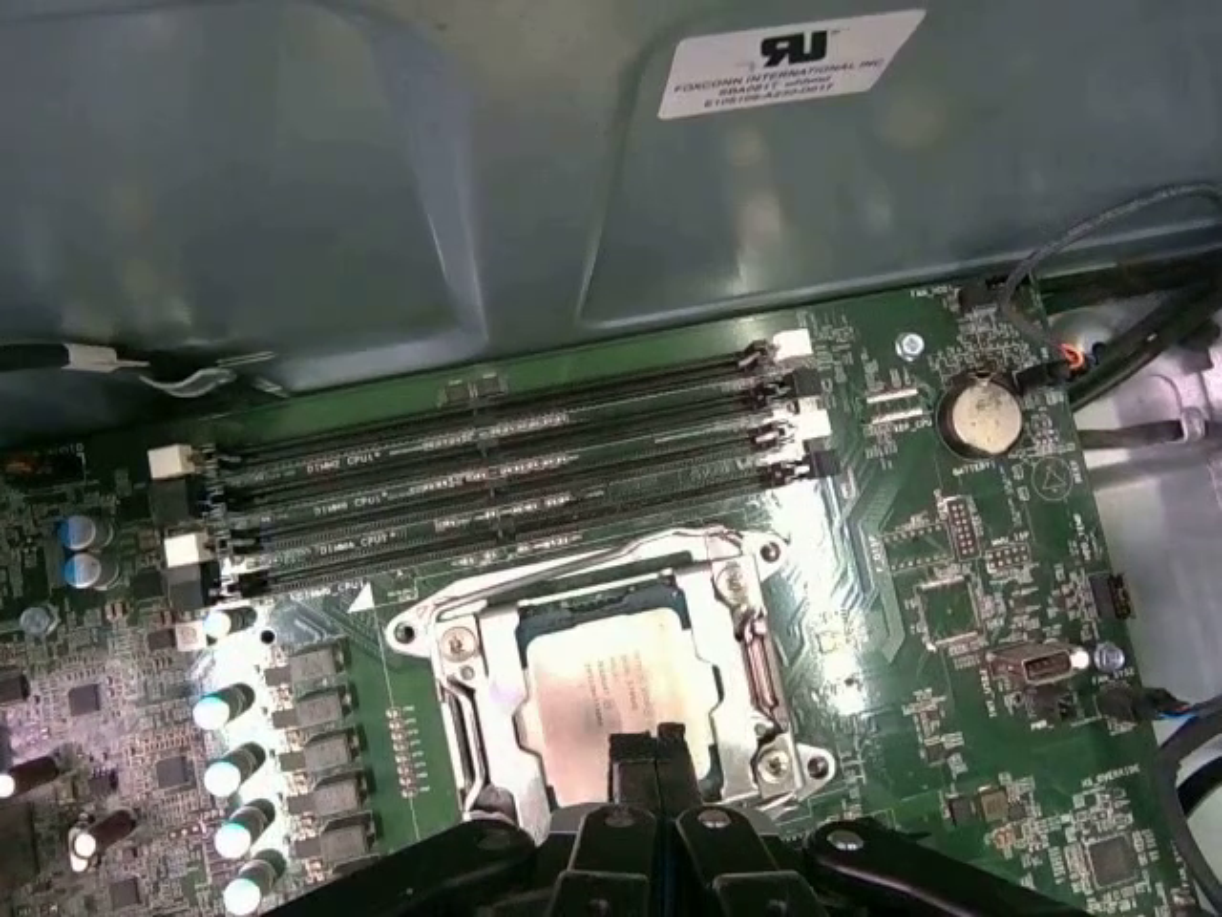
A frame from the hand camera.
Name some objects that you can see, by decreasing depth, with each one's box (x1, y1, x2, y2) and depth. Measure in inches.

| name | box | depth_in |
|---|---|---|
| black cable | [1079, 420, 1184, 451] | 9.1 |
| black cable | [997, 183, 1222, 355] | 8.3 |
| silver screw | [895, 332, 926, 361] | 8.1 |
| silver screw | [1092, 642, 1127, 674] | 8.0 |
| black RAM slot | [231, 342, 773, 462] | 7.8 |
| silver screw | [760, 749, 790, 783] | 7.4 |
| black RAM slot | [233, 430, 754, 554] | 7.3 |
| silver screw | [441, 627, 477, 663] | 7.2 |
| cylindrical capacitor | [202, 606, 256, 640] | 6.8 |
| cylindrical capacitor | [57, 514, 115, 552] | 6.7 |
| green motherboard | [0, 287, 1190, 917] | 6.7 |
| cylindrical capacitor | [193, 684, 254, 732] | 6.7 |
| cylindrical capacitor | [63, 552, 120, 590] | 6.7 |
| cylindrical capacitor | [202, 743, 265, 799] | 6.7 |
| cylindrical capacitor | [214, 800, 275, 860] | 6.6 |
| cylindrical capacitor | [73, 810, 137, 860] | 6.6 |
| silver screw | [827, 829, 865, 852] | 4.1 |

